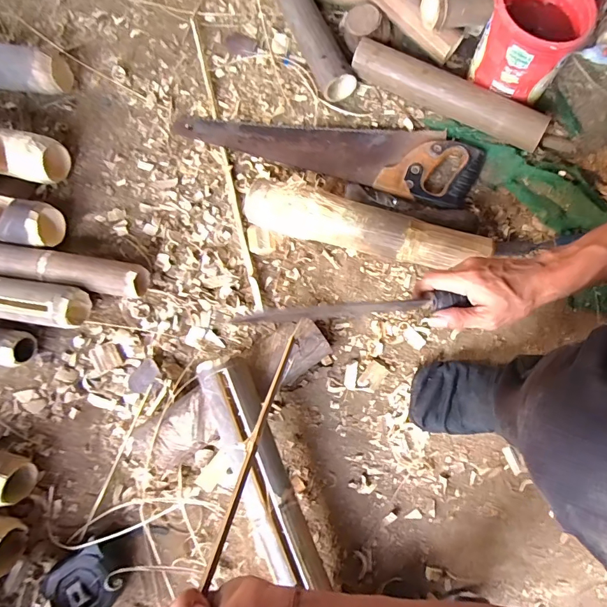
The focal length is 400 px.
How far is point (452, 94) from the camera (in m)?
0.641
